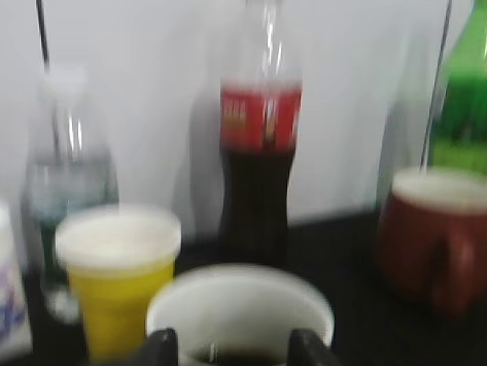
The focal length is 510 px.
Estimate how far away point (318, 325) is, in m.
0.217
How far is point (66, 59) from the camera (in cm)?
38.3
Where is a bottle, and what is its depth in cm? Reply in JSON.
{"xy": [70, 170], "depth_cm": 33.9}
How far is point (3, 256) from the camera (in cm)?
30.2
